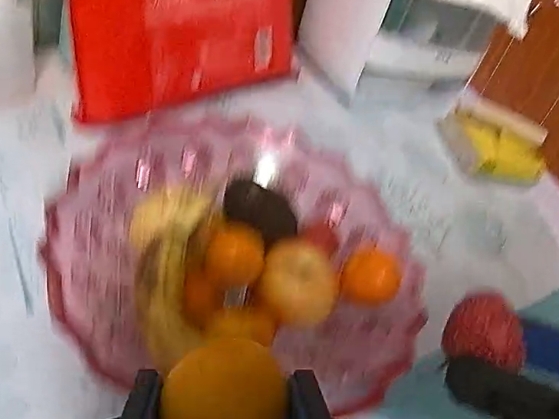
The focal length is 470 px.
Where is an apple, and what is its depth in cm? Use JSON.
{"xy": [296, 283], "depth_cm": 31.8}
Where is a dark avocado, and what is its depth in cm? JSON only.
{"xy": [258, 209], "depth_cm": 33.7}
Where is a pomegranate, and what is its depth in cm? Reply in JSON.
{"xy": [485, 328], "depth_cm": 13.7}
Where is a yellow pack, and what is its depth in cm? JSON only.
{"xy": [500, 143], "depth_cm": 51.1}
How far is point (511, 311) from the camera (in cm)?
14.2
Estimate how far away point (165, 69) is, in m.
0.44
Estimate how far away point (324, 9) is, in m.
0.54
